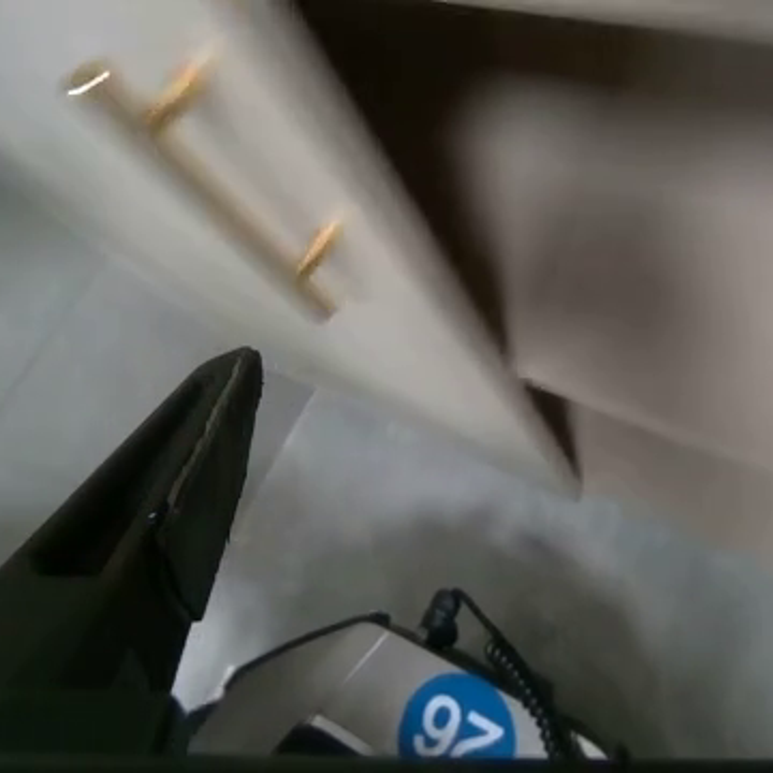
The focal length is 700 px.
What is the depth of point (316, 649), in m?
0.64
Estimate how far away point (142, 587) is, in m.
0.09
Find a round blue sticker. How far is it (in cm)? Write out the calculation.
Position in the image: (454, 722)
Edge pixels: (404, 715), (509, 715)
Size in pixels = 509 - 404 = 105 px
True size ~ 9.1 cm
Distance = focal length * true size / size in pixels = 700 * 9.1 / 105 = 60.7 cm
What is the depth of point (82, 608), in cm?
7.8
